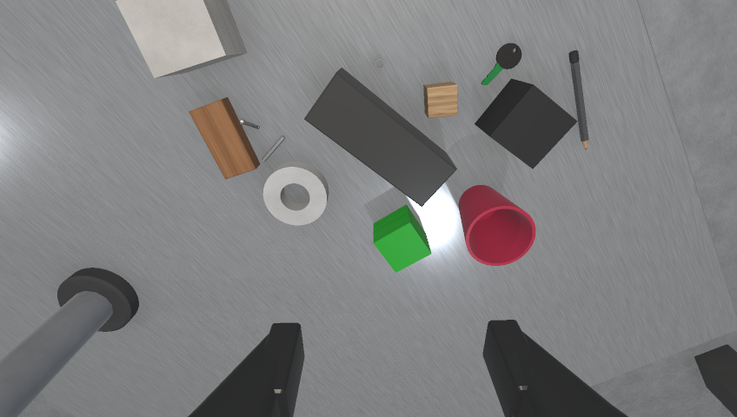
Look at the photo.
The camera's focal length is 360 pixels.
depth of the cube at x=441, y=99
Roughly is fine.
About 33 centimetres.

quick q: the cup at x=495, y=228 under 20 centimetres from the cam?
Nope.

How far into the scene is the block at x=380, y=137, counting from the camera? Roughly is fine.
About 32 centimetres.

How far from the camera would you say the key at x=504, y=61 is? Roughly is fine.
About 34 centimetres.

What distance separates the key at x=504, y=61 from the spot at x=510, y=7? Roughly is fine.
About 5 centimetres.

